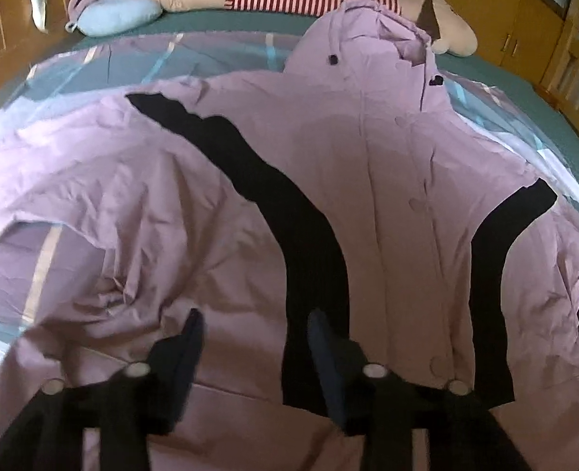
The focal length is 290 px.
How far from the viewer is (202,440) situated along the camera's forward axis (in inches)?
4.35

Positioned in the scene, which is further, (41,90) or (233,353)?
(41,90)

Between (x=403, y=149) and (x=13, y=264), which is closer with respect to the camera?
(x=13, y=264)

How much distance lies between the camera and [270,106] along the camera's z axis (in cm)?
31.0

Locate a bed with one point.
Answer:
[564, 138]

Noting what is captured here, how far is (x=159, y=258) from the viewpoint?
174mm

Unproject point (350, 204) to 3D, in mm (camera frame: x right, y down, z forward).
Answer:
(53, -27, 250)

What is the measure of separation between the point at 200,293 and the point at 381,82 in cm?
34.7

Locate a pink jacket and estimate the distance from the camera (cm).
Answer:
(207, 205), 21.9 cm

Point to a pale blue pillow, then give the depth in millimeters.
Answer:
[117,17], 499 millimeters

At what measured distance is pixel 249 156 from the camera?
26.2 centimetres

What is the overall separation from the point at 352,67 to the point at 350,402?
0.386 metres

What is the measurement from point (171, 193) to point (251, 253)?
0.075 meters

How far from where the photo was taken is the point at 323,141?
292mm

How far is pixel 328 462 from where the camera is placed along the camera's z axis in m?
0.121

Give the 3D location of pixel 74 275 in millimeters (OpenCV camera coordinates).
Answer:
(-177, 33, 194)

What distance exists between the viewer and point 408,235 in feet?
0.790

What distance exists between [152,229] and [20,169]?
229 mm

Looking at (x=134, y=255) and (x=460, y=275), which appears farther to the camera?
(x=460, y=275)

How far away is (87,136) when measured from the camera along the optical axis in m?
0.243
